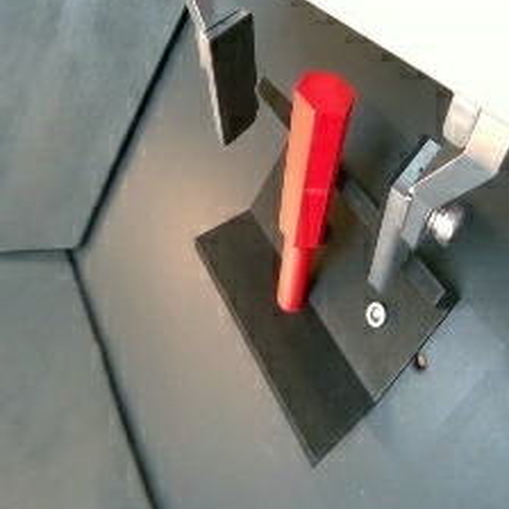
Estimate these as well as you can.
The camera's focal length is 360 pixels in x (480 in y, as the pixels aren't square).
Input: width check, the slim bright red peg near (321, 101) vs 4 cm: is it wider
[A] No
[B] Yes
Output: A
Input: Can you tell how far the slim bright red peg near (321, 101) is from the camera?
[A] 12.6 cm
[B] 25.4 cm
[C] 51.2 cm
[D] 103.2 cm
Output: A
